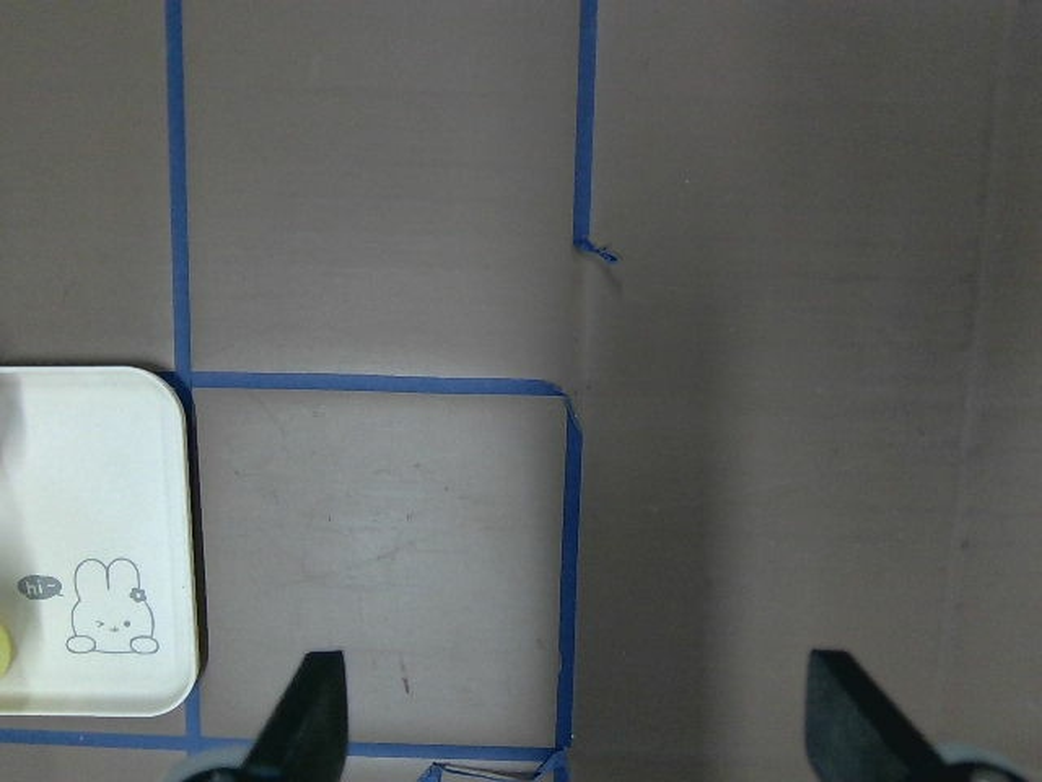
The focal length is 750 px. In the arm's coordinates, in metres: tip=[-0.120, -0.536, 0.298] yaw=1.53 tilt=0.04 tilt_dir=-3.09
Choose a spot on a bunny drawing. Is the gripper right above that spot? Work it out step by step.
Bunny drawing: pixel (114, 623)
Going straight down, the gripper lands at: (551, 451)
Gap right in the picture: about -0.279 m
Gap up in the picture: about -0.106 m
Picture right, in the arm's axes = (cos(yaw), sin(yaw)) = (cos(1.53), sin(1.53)) = (0.041, 0.999)
Picture up, in the arm's axes = (-sin(yaw), cos(yaw)) = (-0.999, 0.041)
Move = gap right * picture right + gap up * picture up = -0.279 * (0.041, 0.999) + (-0.106) * (-0.999, 0.041) = (0.094, -0.283) m
New position = tip + move = (-0.120, -0.536) + (0.094, -0.283) = (-0.026, -0.819) m
Distance to move = sqrt(0.094^2 + (-0.283)^2) = 0.298 m
Lined up (within 0.02 m)? 0.298 >= 0.02, so no
